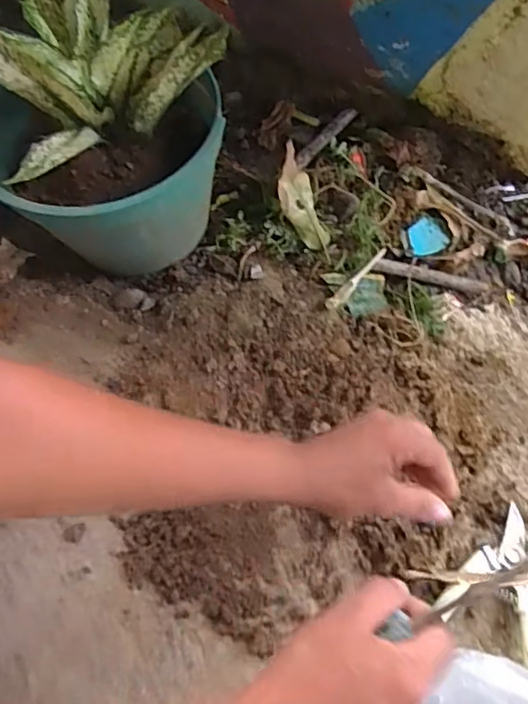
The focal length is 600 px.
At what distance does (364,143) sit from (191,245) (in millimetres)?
257

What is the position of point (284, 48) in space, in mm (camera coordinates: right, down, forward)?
(25, -374, 698)

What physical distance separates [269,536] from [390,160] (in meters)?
0.450

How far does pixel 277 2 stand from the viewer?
0.656 m

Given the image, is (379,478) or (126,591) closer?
(379,478)

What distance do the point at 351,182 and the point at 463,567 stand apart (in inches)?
16.97

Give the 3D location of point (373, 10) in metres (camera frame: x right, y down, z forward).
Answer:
(0.119, -0.374, 0.606)

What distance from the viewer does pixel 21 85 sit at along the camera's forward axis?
49.7 cm

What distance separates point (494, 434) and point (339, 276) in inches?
8.94

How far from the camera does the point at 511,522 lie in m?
0.556

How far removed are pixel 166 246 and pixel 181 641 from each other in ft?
1.143

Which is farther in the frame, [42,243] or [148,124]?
[42,243]

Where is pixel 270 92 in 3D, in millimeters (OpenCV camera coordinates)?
(8, -344, 757)

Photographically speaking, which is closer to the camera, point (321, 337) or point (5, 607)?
point (5, 607)

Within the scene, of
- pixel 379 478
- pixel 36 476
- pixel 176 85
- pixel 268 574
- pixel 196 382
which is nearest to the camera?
pixel 36 476

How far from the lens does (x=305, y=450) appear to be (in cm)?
43.1

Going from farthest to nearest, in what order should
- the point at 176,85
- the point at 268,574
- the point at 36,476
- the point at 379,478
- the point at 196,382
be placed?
1. the point at 196,382
2. the point at 268,574
3. the point at 176,85
4. the point at 379,478
5. the point at 36,476

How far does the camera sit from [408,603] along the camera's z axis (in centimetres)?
38.6

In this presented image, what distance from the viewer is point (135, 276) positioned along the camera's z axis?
675 millimetres

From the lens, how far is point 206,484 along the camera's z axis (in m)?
0.393

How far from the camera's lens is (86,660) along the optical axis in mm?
538

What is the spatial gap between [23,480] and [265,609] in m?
0.283

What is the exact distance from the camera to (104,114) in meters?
0.509
